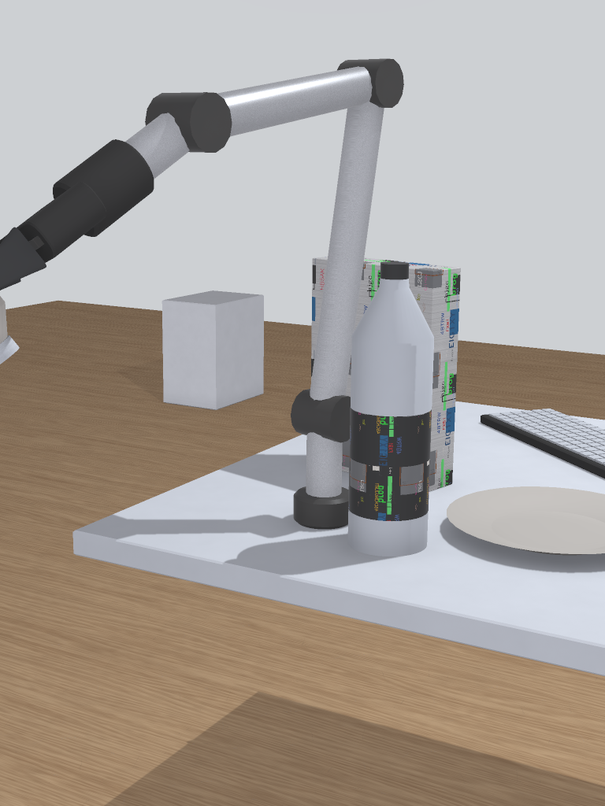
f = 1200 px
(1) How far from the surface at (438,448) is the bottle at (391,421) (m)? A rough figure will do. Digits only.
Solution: 0.3
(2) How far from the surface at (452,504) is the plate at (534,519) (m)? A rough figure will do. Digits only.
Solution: 0.1
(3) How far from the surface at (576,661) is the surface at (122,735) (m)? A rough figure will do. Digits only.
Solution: 1.3
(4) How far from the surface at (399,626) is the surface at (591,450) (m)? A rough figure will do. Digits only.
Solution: 0.6
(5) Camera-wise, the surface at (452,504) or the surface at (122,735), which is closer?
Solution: surface at (452,504)
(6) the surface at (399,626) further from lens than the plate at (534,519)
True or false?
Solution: false
